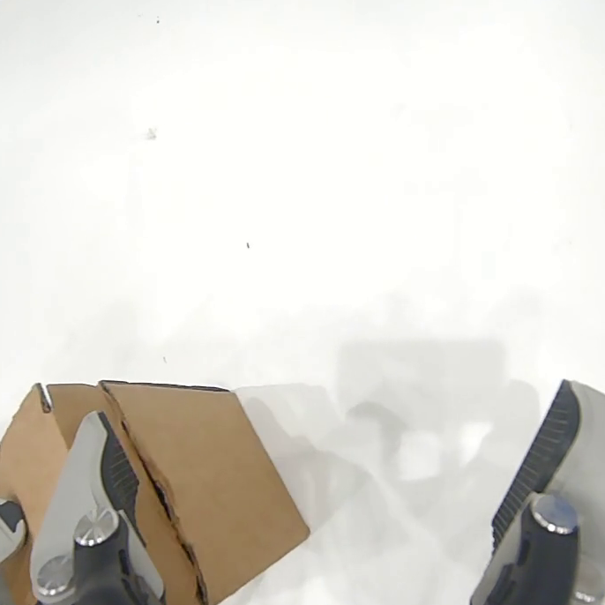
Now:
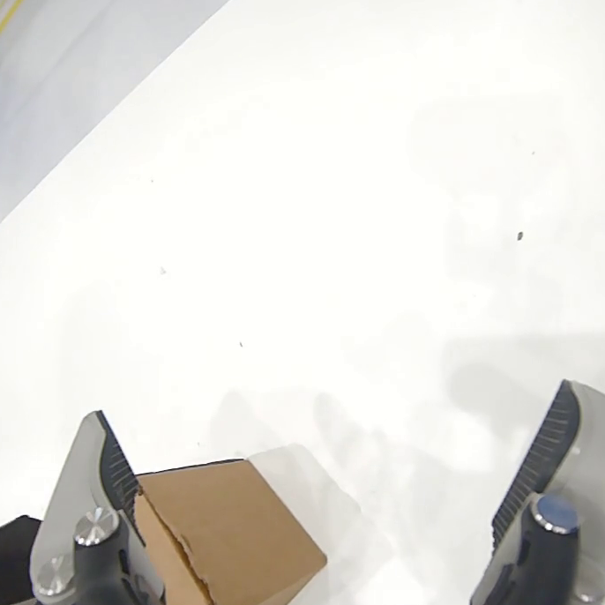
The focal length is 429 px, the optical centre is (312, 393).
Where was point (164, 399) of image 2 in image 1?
[123, 300]
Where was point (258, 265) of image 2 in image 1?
[287, 157]
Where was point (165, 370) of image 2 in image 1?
[131, 265]
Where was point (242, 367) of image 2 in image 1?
[240, 277]
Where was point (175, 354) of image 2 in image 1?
[149, 246]
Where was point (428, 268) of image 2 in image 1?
[511, 203]
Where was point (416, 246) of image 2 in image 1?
[502, 174]
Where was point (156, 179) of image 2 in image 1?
[163, 24]
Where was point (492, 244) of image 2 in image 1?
[595, 192]
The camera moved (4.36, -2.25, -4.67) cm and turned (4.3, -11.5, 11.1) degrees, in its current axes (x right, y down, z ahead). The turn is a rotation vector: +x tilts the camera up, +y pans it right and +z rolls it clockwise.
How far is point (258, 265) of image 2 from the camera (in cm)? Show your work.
In image 1: (287, 157)
Lens distortion: small
With the camera's turn undone = (287, 157) rotated by (-4.3, 11.5, -11.1) degrees = (332, 198)
Disparity in x = 332 - 258 = 74 px
Pixels from centre = 332 - 312 = 20 px
Depth = (focal length * move right - pixels from centre * move ahead) / disparity = (429 * 4.36 - 20 * (-4.67)) / 74 = (1870.44 - (-93.4)) / 74 = 1963.84 / 74 = 26.5 cm
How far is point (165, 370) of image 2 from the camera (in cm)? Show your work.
In image 1: (131, 265)
Lens distortion: too large to triangulate
Depth: about 31.7 cm
